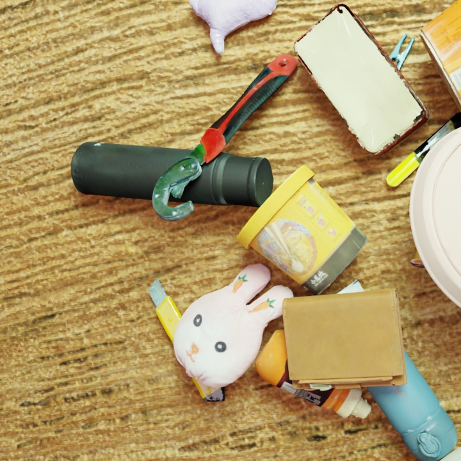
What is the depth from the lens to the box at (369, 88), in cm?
68.8
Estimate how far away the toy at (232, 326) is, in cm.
71.6
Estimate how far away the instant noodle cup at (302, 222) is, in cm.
68.7
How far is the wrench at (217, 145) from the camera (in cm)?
68.7
